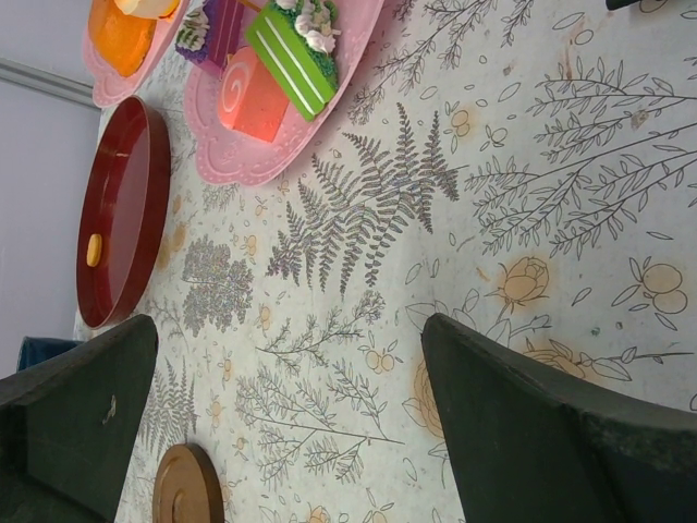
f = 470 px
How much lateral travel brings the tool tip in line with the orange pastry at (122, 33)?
10.3 centimetres to the left or so.

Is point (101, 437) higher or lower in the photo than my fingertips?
In the photo, point (101, 437) appears lower than the fingertips.

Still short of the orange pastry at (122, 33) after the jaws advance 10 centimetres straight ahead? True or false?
True

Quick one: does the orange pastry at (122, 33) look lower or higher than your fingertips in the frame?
The orange pastry at (122, 33) is higher in the frame.

